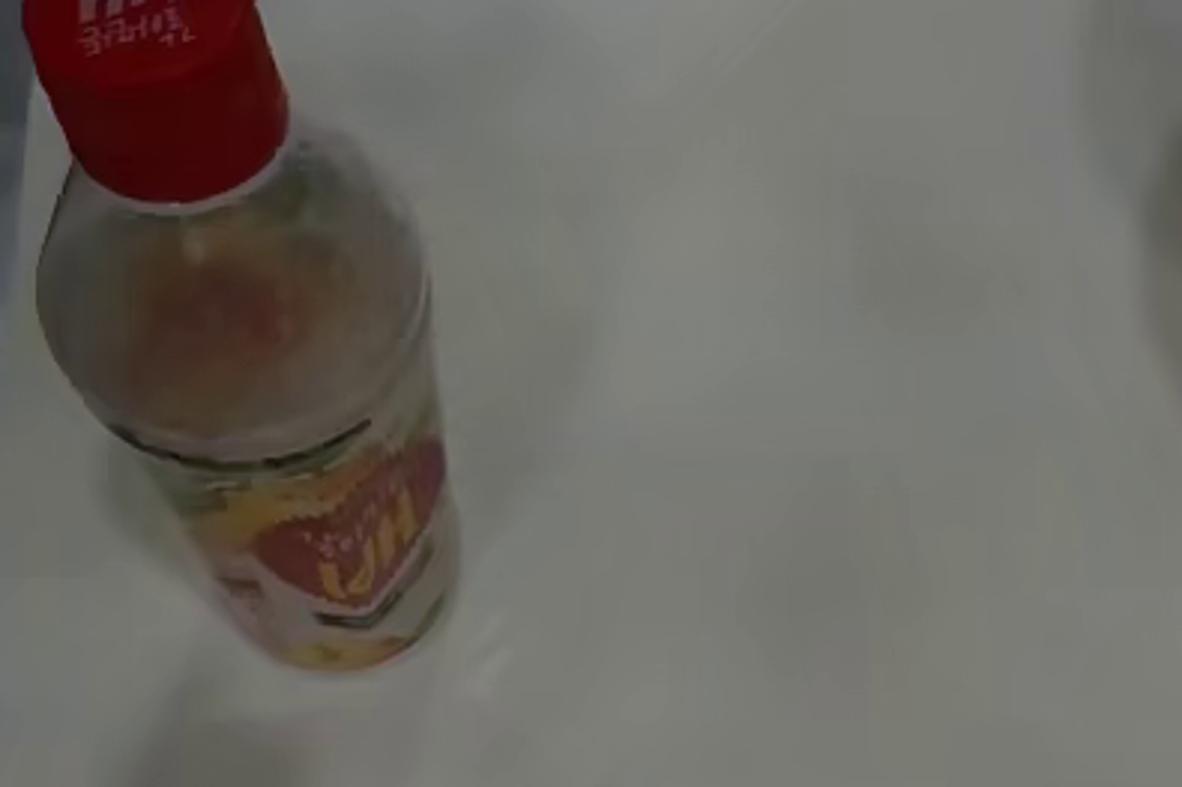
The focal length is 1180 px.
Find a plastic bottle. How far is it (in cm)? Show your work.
Position in the image: (264, 327)
Edge pixels: (84, 397), (385, 195)
Size in pixels = sqrt((385 - 84)**2 + (397 - 195)**2) = 362 px
True size ~ 6.0 cm
Depth = focal length * true size / size in pixels = 1180 * 6.0 / 362 = 19.6 cm
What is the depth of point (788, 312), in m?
0.386
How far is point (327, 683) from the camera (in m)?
0.323
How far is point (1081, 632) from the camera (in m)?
0.352
